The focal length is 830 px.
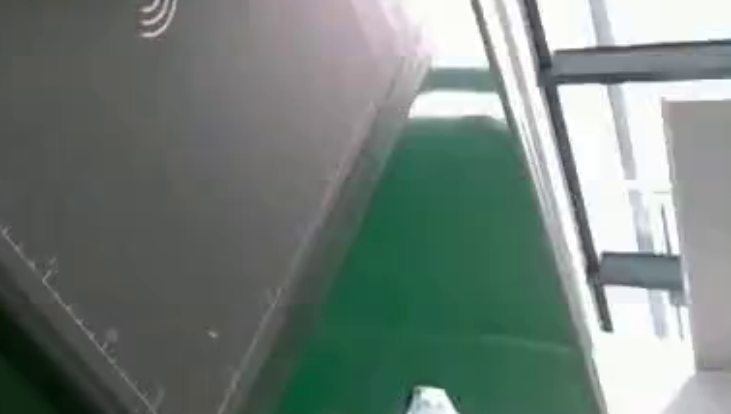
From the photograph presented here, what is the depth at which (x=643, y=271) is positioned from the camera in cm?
362.4

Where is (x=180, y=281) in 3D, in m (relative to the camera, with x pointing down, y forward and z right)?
(0.036, 0.398, -0.090)

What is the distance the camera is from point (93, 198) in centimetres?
34.4

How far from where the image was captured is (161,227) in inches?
15.18

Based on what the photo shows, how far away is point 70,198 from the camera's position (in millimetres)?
331

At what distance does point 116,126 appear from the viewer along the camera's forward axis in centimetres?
35.7

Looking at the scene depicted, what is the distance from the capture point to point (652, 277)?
3601 mm

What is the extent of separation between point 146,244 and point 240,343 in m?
0.096

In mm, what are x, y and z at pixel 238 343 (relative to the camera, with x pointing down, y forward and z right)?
(72, 445, -68)

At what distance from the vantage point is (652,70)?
114.93 inches

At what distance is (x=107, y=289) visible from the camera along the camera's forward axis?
0.353 m

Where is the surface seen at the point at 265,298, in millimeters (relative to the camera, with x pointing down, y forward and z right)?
(51, 469, -57)

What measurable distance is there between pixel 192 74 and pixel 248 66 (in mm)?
53

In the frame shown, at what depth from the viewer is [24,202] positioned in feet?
1.015

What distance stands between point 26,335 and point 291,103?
0.227m
